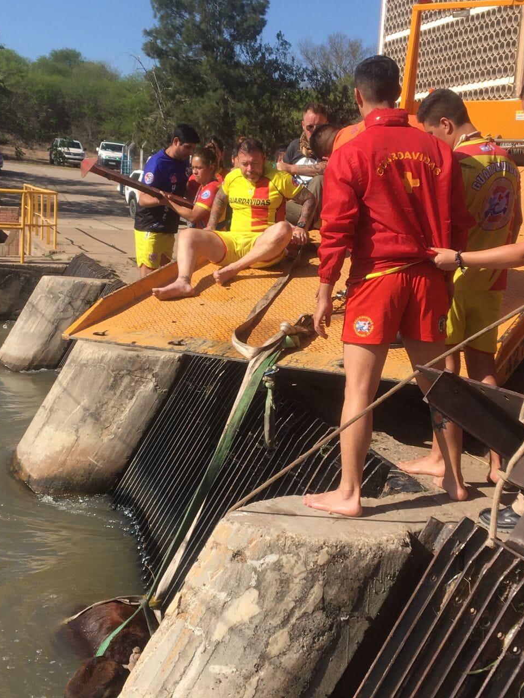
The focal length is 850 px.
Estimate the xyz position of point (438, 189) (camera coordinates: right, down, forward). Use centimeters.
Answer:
(73, -66, 349)

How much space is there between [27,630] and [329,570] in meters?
2.19

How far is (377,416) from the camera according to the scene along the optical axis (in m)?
5.81

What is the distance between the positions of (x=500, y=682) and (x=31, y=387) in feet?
24.4

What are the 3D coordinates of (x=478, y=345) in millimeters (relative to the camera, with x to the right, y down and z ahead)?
(1073, -18, 4201)

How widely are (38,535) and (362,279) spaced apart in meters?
3.23

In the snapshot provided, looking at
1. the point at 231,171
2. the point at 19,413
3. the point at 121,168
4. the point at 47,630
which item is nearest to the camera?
the point at 47,630

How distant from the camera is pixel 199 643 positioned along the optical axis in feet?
10.2

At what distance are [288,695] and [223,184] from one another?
462 centimetres

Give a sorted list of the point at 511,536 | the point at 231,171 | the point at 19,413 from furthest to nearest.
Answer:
the point at 19,413 → the point at 231,171 → the point at 511,536

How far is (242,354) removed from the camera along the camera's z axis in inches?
198

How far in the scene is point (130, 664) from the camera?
377 centimetres

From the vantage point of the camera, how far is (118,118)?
69895 mm

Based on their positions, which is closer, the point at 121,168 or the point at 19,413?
the point at 19,413

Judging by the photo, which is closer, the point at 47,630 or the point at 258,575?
the point at 258,575

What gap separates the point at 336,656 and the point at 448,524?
2.10ft

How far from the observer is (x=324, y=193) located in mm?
3418

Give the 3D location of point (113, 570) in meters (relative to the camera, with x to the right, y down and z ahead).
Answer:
(-0.92, 1.37, 5.26)

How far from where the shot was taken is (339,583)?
303cm

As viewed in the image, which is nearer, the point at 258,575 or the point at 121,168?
the point at 258,575

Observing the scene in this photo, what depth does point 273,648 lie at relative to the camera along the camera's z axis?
119 inches

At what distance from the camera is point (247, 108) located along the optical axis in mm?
36346

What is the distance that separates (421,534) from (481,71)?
23.1ft
